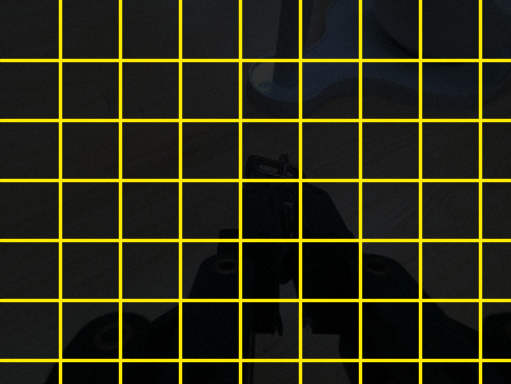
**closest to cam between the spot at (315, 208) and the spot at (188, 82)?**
the spot at (315, 208)

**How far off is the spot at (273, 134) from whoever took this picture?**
247 millimetres

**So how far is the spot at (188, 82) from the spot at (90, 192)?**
117 millimetres

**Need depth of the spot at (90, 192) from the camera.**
209 millimetres

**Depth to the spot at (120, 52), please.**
285 millimetres

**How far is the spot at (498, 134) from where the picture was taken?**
267 millimetres

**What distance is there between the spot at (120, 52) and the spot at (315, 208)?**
261 millimetres

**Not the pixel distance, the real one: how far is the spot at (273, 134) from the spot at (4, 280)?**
183 millimetres

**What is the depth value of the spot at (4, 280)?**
176 millimetres

